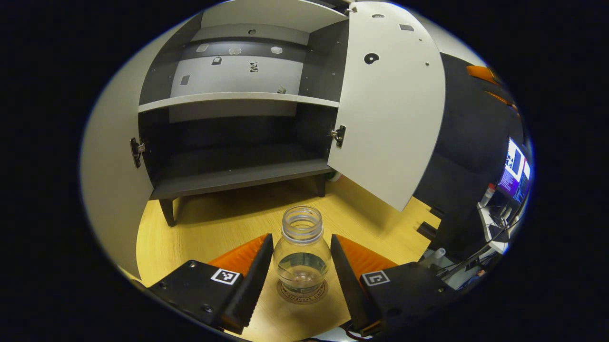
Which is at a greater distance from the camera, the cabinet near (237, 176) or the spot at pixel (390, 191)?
cabinet near (237, 176)
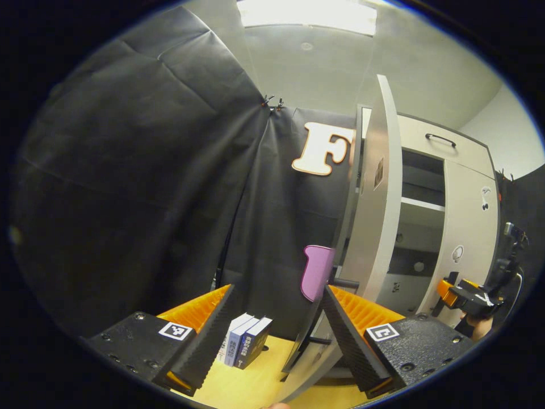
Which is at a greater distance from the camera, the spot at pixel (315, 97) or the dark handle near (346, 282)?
spot at pixel (315, 97)
